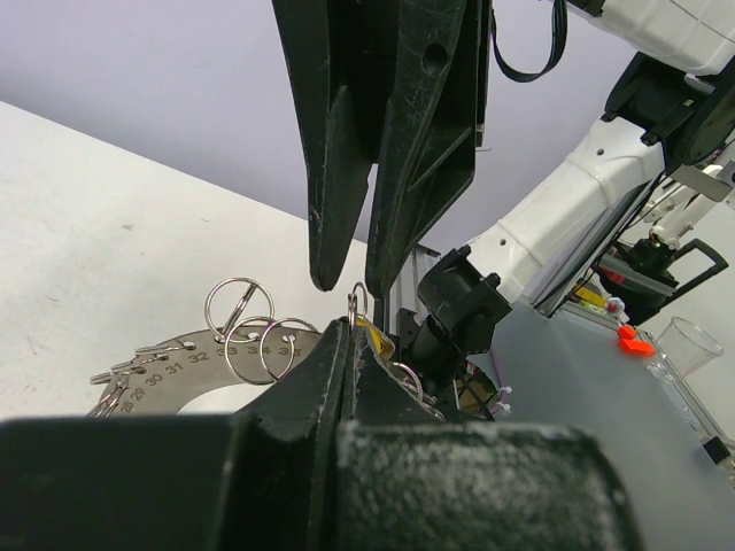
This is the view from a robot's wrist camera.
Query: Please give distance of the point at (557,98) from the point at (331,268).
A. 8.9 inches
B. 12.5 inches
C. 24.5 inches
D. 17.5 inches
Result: C
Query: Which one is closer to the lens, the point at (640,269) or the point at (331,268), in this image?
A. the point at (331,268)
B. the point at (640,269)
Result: A
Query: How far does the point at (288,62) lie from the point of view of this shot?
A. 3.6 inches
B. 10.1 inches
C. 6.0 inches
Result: C
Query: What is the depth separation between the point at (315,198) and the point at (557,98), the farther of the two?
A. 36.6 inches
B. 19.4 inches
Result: B
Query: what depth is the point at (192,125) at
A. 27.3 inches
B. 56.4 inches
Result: A
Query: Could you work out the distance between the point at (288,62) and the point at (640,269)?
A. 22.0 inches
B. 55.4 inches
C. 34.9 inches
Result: B
